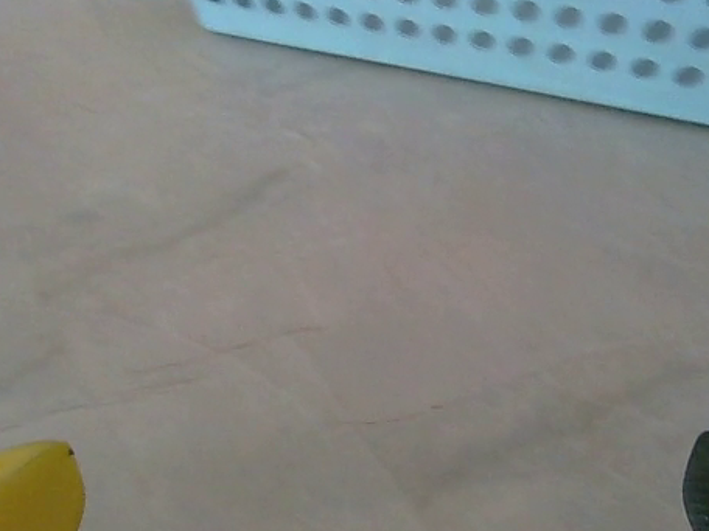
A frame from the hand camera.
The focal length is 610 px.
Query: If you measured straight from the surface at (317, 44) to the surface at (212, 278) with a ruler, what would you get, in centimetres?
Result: 12.2
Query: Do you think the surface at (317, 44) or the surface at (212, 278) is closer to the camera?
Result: surface at (212, 278)
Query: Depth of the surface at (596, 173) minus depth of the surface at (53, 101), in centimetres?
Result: -4.5
